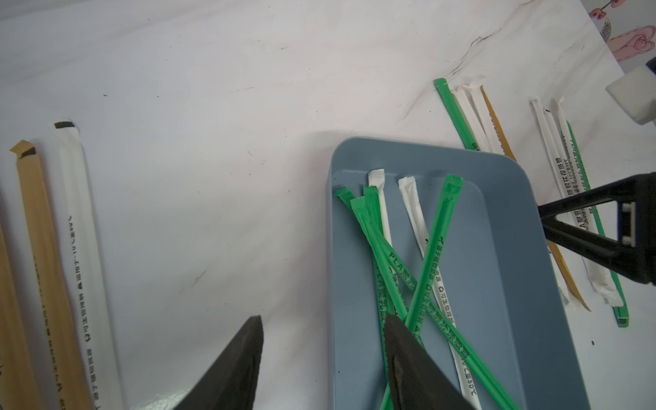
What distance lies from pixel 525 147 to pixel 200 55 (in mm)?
365

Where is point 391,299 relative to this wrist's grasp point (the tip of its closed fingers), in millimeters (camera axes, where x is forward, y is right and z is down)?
(80, 50, 20)

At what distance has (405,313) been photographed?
0.551 feet

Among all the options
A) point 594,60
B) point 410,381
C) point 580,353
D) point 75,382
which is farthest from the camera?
point 594,60

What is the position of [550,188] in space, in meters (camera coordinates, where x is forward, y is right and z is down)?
(0.267, 0.263, -0.014)

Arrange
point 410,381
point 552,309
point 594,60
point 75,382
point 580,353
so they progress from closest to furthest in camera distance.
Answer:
point 410,381, point 75,382, point 552,309, point 580,353, point 594,60

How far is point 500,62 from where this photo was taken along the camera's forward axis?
31.1cm

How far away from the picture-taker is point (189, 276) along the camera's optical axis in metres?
0.158

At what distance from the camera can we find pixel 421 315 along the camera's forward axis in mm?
166

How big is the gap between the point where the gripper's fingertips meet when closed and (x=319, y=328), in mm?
81

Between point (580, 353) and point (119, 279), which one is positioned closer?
point (119, 279)

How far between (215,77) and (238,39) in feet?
0.158

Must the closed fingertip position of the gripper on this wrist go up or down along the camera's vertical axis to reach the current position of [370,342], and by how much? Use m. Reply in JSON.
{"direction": "down", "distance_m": 0.049}

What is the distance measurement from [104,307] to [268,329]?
0.102 metres

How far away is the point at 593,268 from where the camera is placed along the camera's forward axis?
24.4cm

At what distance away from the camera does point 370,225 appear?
17.7 cm

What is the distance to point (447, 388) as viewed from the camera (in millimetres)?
60

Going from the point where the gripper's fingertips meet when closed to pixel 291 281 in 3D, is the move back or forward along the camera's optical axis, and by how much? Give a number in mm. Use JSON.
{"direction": "forward", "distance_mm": 77}

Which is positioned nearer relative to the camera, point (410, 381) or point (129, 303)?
point (410, 381)

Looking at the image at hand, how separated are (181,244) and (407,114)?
237 mm

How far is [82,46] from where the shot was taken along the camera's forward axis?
183 millimetres

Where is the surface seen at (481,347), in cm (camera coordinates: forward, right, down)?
(19.2, 13.1, 11.5)

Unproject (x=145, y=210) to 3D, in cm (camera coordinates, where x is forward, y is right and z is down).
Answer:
(16.3, -12.7, 0.7)

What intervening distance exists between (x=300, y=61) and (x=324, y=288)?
0.203 metres

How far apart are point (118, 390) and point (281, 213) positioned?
0.137 m

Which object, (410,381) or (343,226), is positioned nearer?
(410,381)

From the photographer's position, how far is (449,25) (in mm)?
307
